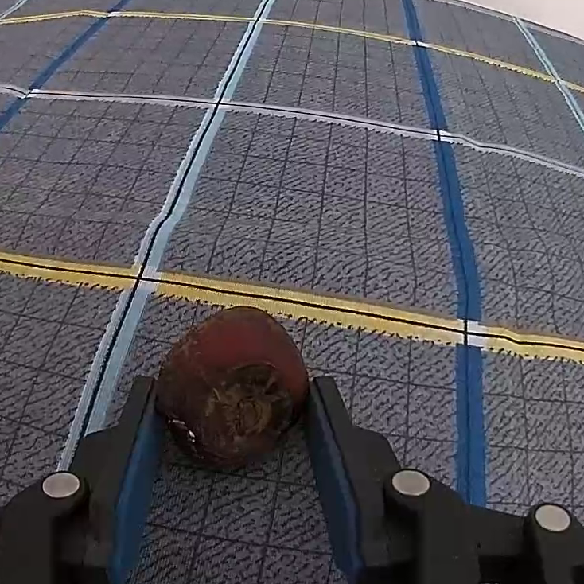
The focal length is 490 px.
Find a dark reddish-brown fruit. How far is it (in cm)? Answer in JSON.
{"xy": [231, 386], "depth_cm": 10.2}
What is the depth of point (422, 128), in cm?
20.8
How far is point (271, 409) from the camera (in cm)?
10.5
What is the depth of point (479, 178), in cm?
18.6
